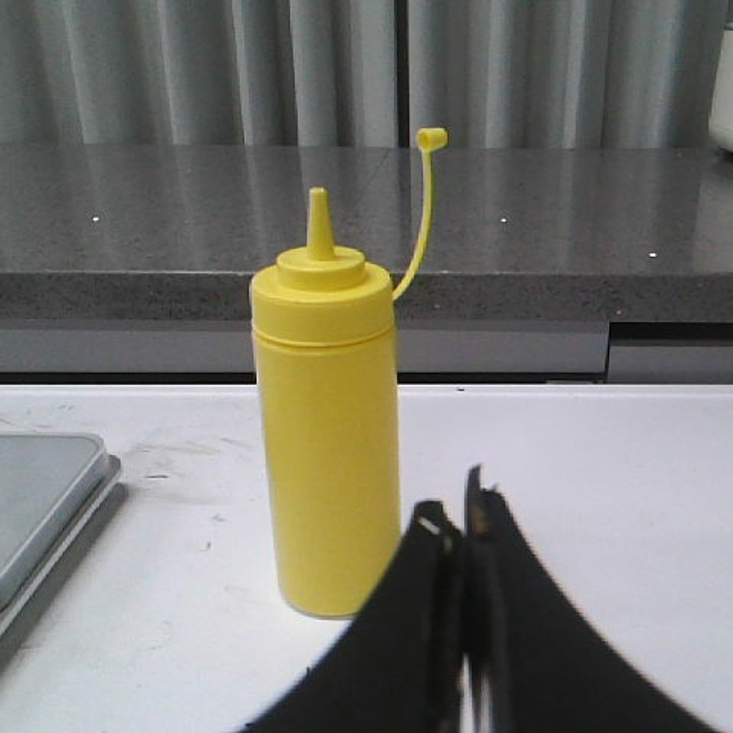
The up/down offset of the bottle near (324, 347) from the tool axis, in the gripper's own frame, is 3.8 centimeters down.
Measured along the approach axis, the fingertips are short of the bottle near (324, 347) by 19.4 centimeters.
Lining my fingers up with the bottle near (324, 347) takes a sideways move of 5.6 centimeters to the left.
